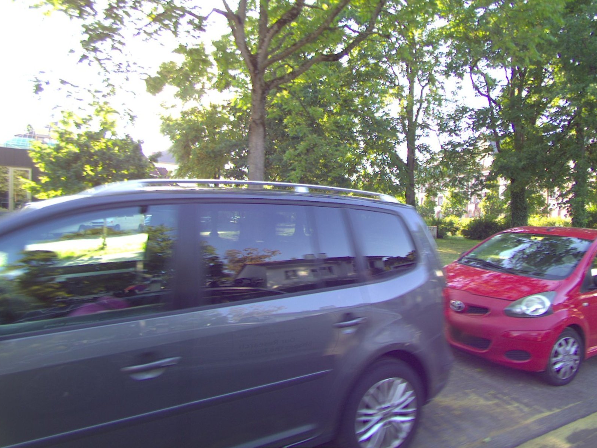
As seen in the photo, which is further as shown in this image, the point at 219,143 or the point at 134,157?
the point at 219,143

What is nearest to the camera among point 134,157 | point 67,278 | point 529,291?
point 67,278

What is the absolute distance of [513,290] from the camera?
3.63 meters

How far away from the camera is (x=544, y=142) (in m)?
15.1

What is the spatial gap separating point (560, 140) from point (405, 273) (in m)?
18.8

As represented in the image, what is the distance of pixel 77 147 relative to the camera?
13712mm

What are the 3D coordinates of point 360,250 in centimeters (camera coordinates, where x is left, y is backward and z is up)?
(-38, -224, -15)

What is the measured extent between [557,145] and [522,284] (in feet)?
51.0

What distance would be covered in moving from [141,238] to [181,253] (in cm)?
136

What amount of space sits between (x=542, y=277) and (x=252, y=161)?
7569mm

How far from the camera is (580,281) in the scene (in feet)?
12.2

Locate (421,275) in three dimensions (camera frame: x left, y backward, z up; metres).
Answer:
(-0.79, -2.36, -0.32)

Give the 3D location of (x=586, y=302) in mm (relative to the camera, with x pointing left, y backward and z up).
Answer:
(-2917, -3681, -768)

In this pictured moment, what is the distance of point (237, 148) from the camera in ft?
71.6

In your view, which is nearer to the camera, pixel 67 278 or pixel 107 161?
pixel 67 278

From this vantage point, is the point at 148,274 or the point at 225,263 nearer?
the point at 148,274

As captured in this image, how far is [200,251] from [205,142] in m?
22.5

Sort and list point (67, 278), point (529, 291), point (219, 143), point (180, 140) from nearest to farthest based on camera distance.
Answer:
point (67, 278), point (529, 291), point (219, 143), point (180, 140)

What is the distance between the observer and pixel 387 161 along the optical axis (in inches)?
862

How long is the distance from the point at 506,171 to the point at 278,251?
49.4 ft

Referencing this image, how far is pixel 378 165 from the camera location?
2052 cm

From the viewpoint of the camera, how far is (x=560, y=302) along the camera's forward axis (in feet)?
11.4

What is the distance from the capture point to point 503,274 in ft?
12.8
